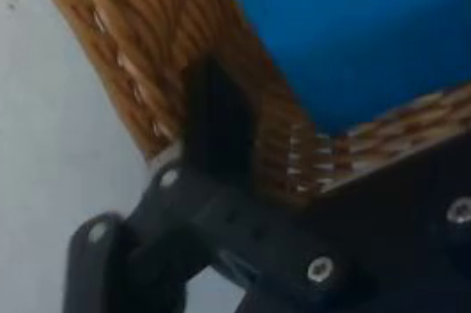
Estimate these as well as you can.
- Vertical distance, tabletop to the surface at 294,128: 3.2 centimeters
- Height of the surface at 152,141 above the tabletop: 6.8 centimeters
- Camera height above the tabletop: 27.5 centimeters
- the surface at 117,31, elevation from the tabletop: 6.7 centimeters
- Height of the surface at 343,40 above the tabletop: 7.1 centimeters
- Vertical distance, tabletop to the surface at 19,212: 0.0 centimeters
